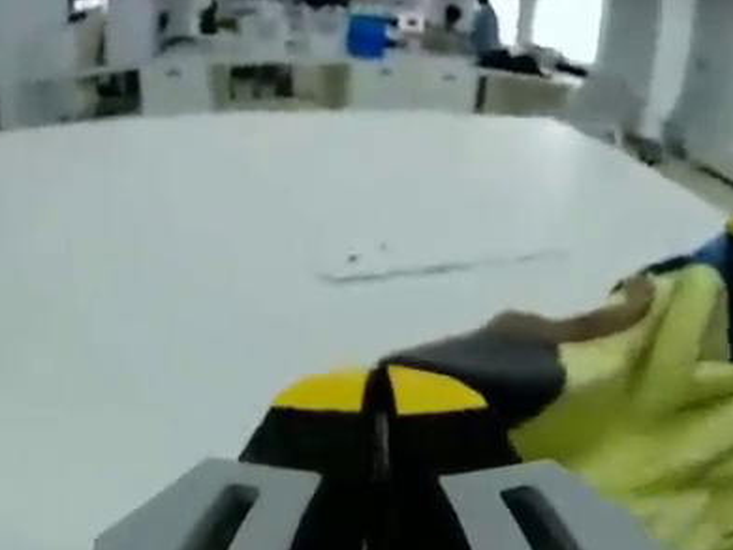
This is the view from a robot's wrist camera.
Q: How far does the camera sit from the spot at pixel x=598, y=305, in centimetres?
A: 31.8 cm
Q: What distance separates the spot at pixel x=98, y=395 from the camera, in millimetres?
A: 207 mm
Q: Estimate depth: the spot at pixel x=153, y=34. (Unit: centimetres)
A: 162.9 cm
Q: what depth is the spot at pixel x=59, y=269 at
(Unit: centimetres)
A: 29.8 cm
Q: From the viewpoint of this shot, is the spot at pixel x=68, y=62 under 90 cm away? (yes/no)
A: no
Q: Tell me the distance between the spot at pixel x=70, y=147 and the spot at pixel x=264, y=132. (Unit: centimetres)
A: 38.2 cm
